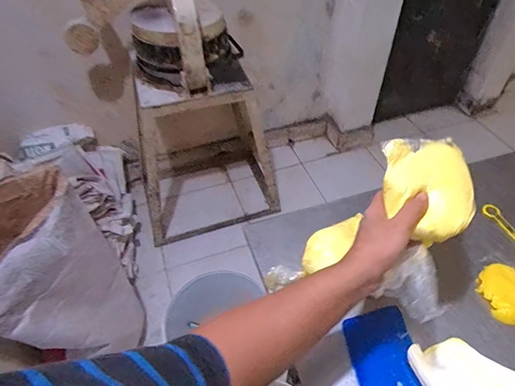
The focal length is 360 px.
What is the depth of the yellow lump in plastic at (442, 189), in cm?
44.1
